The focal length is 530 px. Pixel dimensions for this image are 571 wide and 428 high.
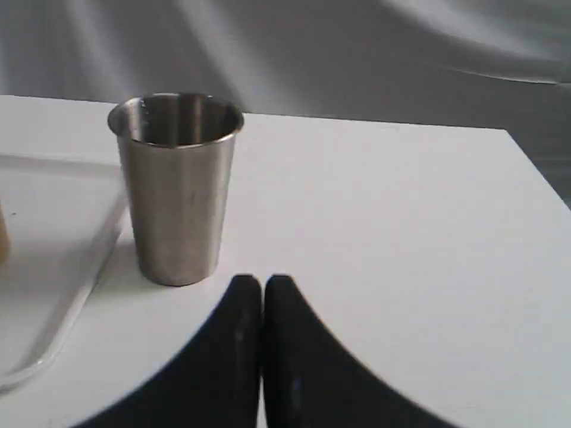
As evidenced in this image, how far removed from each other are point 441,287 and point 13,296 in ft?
1.015

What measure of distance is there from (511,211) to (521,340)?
7.29 inches

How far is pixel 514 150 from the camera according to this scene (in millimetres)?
656

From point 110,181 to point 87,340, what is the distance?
7.86 inches

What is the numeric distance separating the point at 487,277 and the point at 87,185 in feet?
1.161

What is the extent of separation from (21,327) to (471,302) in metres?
0.314

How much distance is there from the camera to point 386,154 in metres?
0.612

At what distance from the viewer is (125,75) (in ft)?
2.939

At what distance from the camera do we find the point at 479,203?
21.19 inches

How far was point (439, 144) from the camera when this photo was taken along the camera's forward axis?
25.58 inches

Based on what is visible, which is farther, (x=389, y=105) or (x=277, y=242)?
(x=389, y=105)

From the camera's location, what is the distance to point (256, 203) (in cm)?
49.2

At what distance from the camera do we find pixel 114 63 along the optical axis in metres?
0.885

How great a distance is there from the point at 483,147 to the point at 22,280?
1.728ft

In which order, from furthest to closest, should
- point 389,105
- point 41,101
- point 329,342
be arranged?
point 389,105
point 41,101
point 329,342

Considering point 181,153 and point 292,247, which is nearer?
point 181,153

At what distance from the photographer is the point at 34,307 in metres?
0.347

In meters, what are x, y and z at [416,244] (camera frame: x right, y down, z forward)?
(0.112, 0.026, 0.465)

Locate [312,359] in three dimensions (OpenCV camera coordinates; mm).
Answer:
(4, 23, 83)

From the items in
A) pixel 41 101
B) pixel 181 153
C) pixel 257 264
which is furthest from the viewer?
pixel 41 101

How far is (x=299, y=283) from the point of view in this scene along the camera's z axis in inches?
15.82

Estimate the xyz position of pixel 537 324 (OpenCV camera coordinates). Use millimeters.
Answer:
(180, 79, 395)

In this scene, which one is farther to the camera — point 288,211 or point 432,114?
point 432,114
